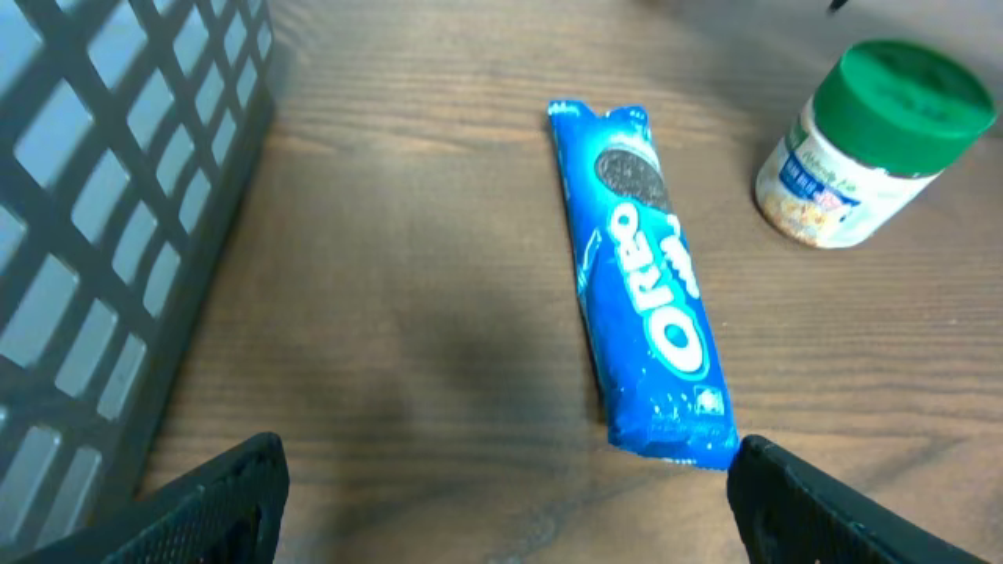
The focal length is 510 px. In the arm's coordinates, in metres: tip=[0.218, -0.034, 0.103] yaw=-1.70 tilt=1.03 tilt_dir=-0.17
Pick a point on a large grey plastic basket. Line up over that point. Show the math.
Large grey plastic basket: at (137, 101)
Going straight down, the gripper lands at: (477, 534)
Offset right in the picture: about -0.110 m
Offset up in the picture: about 0.102 m
Picture right, in the arm's axes = (cos(yaw), sin(yaw)) = (cos(-1.70), sin(-1.70)) = (-0.129, -0.992)
Picture up, in the arm's axes = (-sin(yaw), cos(yaw)) = (0.992, -0.129)
Move = offset right * picture right + offset up * picture up = -0.110 * (-0.129, -0.992) + 0.102 * (0.992, -0.129) = (0.115, 0.096) m
New position = tip + move = (0.218, -0.034) + (0.115, 0.096) = (0.333, 0.062) m
Length of the move = sqrt(0.115^2 + 0.096^2) = 0.150 m
Lined up to begin with (within 0.02 m)? 0.150 >= 0.02, so no
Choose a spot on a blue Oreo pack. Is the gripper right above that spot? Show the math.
Blue Oreo pack: at (669, 415)
Going straight down, the gripper lands at: (477, 534)
Offset right in the picture: about 0.071 m
Offset up in the picture: about 0.039 m
Picture right, in the arm's axes = (cos(yaw), sin(yaw)) = (cos(-1.70), sin(-1.70)) = (-0.129, -0.992)
Picture up, in the arm's axes = (-sin(yaw), cos(yaw)) = (0.992, -0.129)
Move = offset right * picture right + offset up * picture up = 0.071 * (-0.129, -0.992) + 0.039 * (0.992, -0.129) = (0.030, -0.075) m
New position = tip + move = (0.218, -0.034) + (0.030, -0.075) = (0.248, -0.109) m
Length of the move = sqrt(0.030^2 + (-0.075)^2) = 0.081 m
Lined up (within 0.02 m)? 0.081 >= 0.02, so no
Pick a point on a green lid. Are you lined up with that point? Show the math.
Green lid: at (903, 107)
Going straight down, the gripper lands at: (477, 534)
Offset right in the picture: about 0.169 m
Offset up in the picture: about 0.156 m
Picture right, in the arm's axes = (cos(yaw), sin(yaw)) = (cos(-1.70), sin(-1.70)) = (-0.129, -0.992)
Picture up, in the arm's axes = (-sin(yaw), cos(yaw)) = (0.992, -0.129)
Move = offset right * picture right + offset up * picture up = 0.169 * (-0.129, -0.992) + 0.156 * (0.992, -0.129) = (0.133, -0.188) m
New position = tip + move = (0.218, -0.034) + (0.133, -0.188) = (0.351, -0.222) m
Length of the move = sqrt(0.133^2 + (-0.188)^2) = 0.230 m
Lined up (within 0.02 m)? 0.230 >= 0.02, so no
